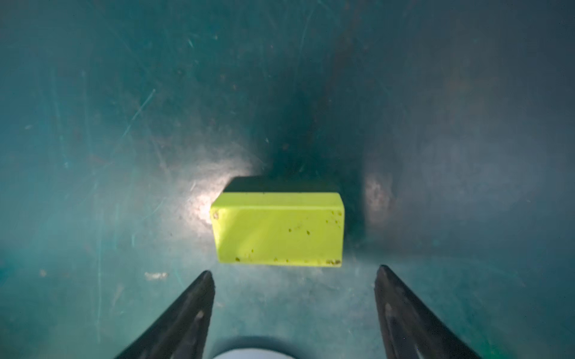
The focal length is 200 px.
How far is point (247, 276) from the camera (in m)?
0.121
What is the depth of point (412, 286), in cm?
11.5
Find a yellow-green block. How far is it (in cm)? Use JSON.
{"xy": [272, 228], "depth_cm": 9.4}
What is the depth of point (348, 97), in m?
0.089
